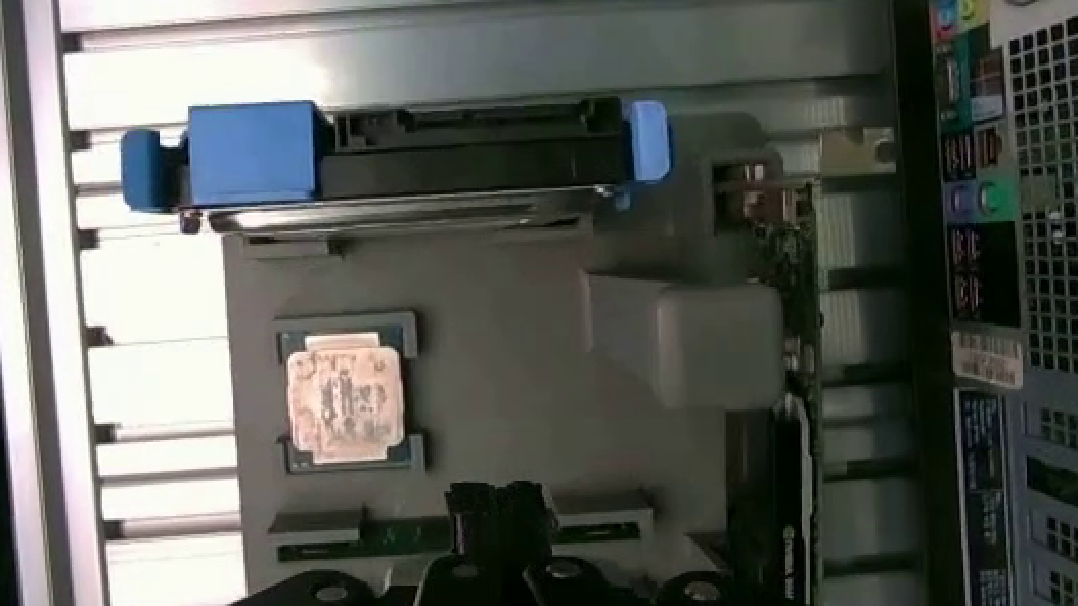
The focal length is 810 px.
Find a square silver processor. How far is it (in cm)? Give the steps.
Position in the image: (342, 381)
Edges: (343, 333), (348, 460)
Span in the image = √((348 − 343)² + (460 − 333)²) = 127 px
Physical span ≈ 4.8 cm
Distance = focal length × physical span / span in the image = 810 × 4.8 / 127 = 30.6 cm
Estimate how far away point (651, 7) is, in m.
0.321
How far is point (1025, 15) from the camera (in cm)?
26.0
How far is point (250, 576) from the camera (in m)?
0.321
